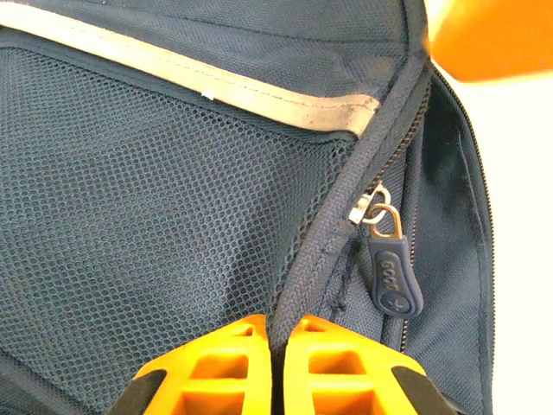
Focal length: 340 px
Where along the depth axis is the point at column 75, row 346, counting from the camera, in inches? 4.0 inches
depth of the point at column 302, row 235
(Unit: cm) 8.3 centimeters
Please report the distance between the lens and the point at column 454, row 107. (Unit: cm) 15.1 centimeters
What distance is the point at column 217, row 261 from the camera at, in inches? 4.0 inches
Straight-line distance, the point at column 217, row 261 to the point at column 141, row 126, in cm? 5.9 centimeters
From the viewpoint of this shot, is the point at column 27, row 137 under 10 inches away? yes
